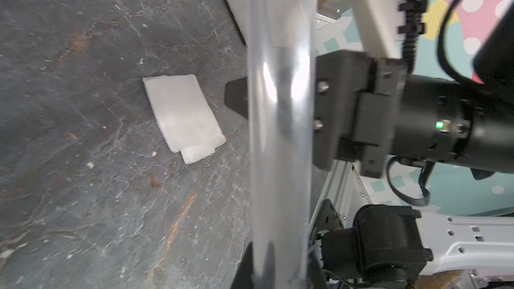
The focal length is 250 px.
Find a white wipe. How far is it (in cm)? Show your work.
Location: (193, 136)
Edge pixels: (164, 76), (204, 157)
Apparent span = √((204 - 164)² + (157 - 76)²) = 90 px
Real span ≈ 9.4 cm
Distance from the camera = focal length × real span / apparent span = 250 × 9.4 / 90 = 26.1 cm
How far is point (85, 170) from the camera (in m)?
0.19
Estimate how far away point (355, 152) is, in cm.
14.6
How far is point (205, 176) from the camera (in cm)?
27.9
